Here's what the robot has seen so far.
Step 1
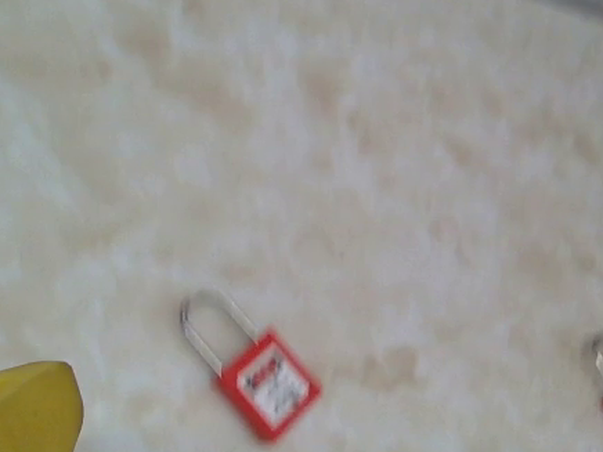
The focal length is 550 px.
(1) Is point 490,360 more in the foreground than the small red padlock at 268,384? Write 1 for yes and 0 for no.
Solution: 0
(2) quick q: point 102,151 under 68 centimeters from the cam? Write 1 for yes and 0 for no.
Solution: 1
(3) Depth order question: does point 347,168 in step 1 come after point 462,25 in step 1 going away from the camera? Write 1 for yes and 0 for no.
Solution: 0
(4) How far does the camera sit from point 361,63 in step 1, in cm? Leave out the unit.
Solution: 44.6
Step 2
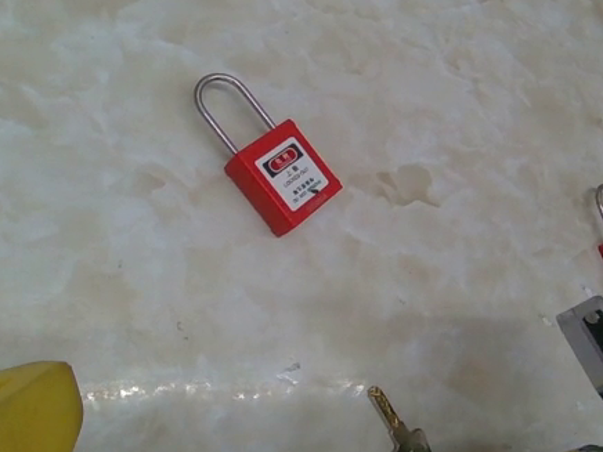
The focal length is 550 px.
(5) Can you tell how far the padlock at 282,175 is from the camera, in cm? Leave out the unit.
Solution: 26.5
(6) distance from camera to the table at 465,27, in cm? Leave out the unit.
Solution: 38.7
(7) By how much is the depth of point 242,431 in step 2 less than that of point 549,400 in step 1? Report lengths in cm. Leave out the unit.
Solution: 12.3
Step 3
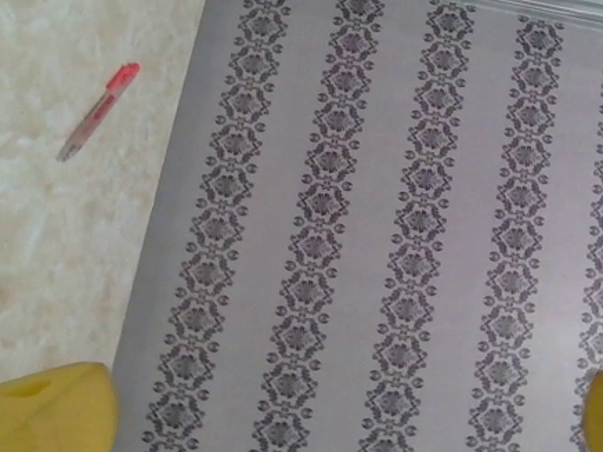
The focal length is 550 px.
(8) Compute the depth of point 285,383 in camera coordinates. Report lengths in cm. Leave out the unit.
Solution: 70.7
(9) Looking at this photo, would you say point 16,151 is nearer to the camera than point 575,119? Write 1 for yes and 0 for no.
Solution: 1
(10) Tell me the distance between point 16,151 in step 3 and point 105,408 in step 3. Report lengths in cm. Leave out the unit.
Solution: 33.1
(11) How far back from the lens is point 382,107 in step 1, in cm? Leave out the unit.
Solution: 43.2
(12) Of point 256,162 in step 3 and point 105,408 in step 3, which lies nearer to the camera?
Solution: point 105,408 in step 3
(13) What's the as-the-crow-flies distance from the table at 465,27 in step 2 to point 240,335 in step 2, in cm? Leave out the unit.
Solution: 28.0
